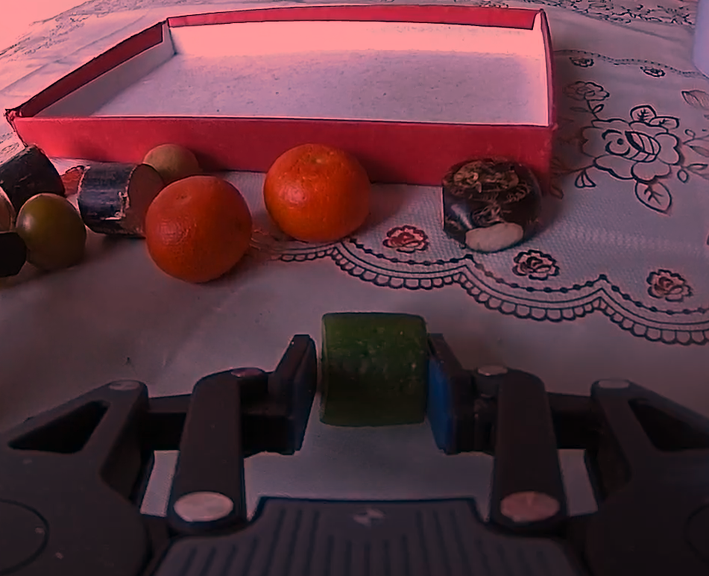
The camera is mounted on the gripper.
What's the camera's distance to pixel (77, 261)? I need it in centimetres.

23.3

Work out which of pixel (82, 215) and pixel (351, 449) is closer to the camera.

pixel (351, 449)

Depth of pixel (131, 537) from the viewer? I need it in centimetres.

5.3

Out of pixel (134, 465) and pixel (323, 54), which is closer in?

pixel (134, 465)

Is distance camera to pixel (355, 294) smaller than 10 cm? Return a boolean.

false

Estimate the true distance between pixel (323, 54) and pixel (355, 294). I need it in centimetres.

26.1

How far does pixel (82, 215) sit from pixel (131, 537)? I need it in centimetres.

20.9

